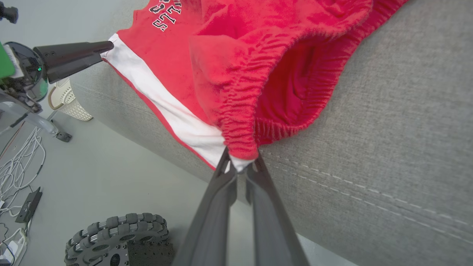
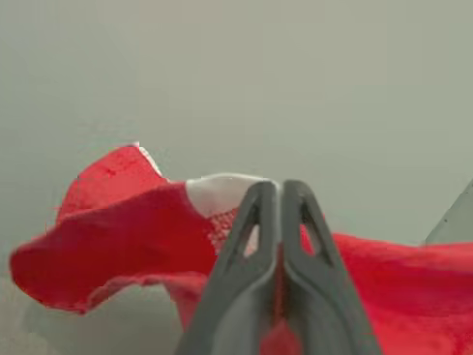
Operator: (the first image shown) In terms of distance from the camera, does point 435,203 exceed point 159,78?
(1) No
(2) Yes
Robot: 1
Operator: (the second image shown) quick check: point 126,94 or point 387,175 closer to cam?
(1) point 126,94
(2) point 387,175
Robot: 1
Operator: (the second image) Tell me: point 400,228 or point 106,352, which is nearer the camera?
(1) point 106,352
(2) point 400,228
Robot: 1
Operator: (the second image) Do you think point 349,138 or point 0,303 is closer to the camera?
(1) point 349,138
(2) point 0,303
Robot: 2
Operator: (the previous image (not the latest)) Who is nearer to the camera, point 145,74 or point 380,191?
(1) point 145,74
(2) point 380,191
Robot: 2
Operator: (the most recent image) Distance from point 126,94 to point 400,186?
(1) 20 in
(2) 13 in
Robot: 1
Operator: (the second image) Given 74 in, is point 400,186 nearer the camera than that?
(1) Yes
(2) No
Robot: 1
